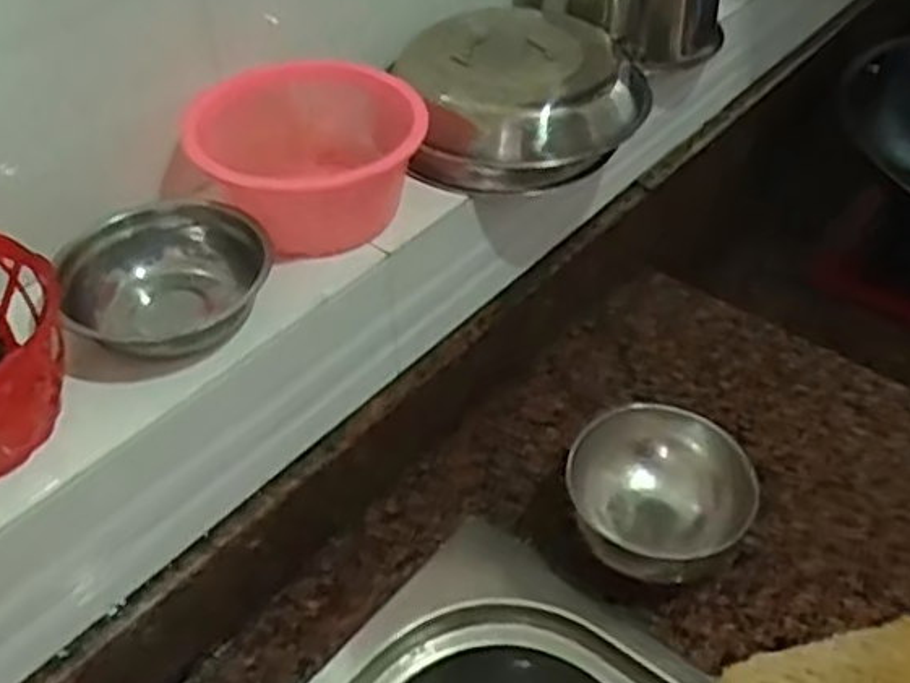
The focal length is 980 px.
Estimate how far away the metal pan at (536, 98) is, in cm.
73.5
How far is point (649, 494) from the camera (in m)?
0.64
